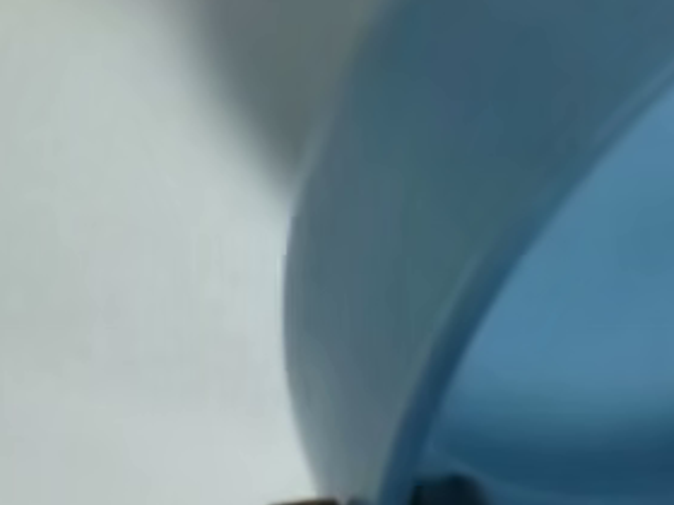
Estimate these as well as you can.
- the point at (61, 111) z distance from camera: 172 mm
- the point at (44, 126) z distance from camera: 173 mm
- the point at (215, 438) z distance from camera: 196 mm
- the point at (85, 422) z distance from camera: 193 mm
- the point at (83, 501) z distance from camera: 199 mm
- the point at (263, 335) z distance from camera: 190 mm
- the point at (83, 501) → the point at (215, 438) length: 20 mm
